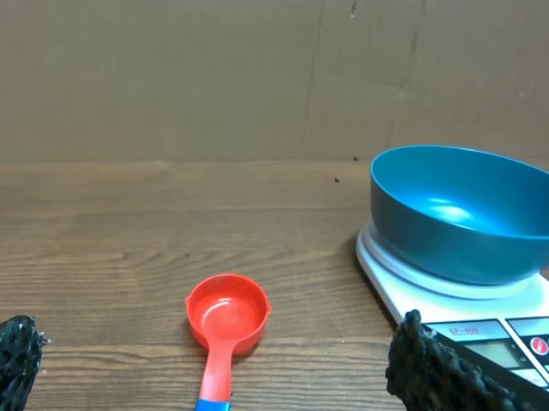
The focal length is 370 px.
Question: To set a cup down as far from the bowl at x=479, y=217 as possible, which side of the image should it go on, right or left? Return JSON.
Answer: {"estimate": "left"}

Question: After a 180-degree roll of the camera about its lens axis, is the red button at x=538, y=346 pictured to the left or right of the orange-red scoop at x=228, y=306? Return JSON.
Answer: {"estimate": "left"}

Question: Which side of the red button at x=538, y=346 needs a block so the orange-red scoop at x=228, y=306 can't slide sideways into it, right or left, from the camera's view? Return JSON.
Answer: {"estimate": "left"}

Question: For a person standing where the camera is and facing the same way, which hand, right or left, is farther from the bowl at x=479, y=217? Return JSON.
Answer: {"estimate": "left"}

